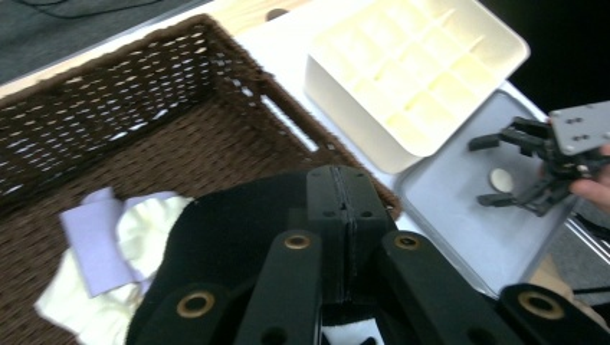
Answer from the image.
**Say the depth of the small pale disc at (498,180). Measure in centimetres. Return JSON.**
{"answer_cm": 43.5}

**Is pixel (25,291) nearer to the point the photo was taken from than pixel (304,43)? Return JSON.**
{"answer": true}

**Does pixel (91,239) appear closer to the camera than pixel (387,171) in this picture? Return JSON.**
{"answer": true}

**Check which of pixel (476,177) and pixel (112,187) is farther from the camera. Return JSON.**
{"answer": "pixel (476,177)"}

**Where along the depth axis is pixel (307,153), counting from the camera, in centimetres? Return JSON.**
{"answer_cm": 31.9}

